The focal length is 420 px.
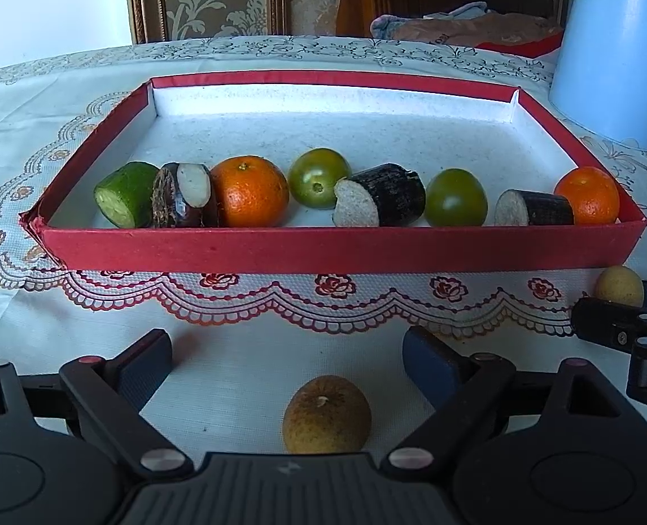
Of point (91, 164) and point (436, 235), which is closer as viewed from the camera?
point (436, 235)

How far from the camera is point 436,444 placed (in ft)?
0.221

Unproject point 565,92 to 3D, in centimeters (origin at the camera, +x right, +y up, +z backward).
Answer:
(27.1, 17.9, -38.1)

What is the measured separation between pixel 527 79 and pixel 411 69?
169 millimetres

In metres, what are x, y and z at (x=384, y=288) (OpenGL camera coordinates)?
(0.028, -0.012, -0.191)

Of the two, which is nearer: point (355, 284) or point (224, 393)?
point (224, 393)

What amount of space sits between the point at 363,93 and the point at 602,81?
26.2 centimetres

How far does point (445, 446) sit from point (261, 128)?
279mm

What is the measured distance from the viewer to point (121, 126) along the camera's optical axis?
0.851 feet

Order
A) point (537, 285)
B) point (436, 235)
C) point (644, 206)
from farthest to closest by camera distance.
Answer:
point (644, 206) → point (537, 285) → point (436, 235)

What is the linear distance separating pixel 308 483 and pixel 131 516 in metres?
0.026

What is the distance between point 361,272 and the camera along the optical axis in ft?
0.632

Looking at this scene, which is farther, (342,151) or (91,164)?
(342,151)

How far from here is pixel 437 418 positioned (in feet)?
0.247

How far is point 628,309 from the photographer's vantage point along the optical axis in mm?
142

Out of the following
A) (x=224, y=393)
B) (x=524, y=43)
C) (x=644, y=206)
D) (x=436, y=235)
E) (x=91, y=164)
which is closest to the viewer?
(x=224, y=393)

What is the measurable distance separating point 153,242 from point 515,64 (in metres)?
0.584

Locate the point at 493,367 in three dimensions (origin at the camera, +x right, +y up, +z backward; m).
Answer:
(0.042, -0.026, -0.095)

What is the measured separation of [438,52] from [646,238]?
1.390ft

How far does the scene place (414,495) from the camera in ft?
0.180

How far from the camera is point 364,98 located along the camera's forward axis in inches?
12.59

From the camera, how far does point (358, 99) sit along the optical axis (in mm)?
320

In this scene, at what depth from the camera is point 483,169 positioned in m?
0.273
